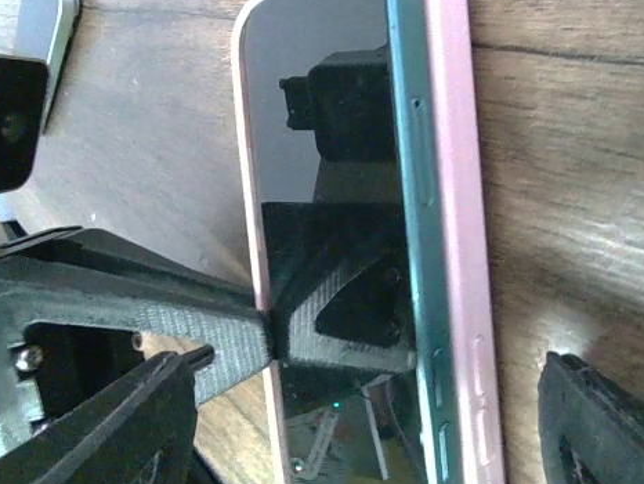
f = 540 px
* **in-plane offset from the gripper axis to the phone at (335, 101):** Left 7 millimetres, up 40 millimetres.
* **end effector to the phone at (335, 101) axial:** 40 millimetres.
